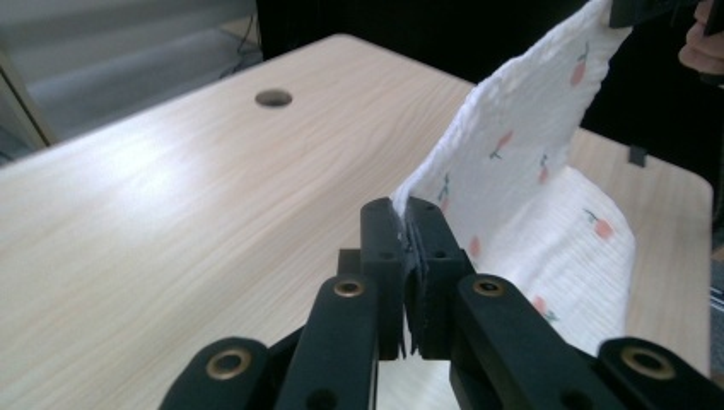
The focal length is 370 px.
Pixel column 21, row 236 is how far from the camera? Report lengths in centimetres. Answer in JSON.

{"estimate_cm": 30.4}

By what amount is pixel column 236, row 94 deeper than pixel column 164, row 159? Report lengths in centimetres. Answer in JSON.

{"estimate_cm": 10.2}

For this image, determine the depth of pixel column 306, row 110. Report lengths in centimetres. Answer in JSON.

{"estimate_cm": 48.1}

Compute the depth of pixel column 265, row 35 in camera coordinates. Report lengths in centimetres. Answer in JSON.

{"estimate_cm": 127.2}

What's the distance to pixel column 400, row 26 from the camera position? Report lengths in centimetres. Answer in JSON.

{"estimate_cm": 93.7}

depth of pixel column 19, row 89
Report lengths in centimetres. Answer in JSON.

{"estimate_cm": 113.5}

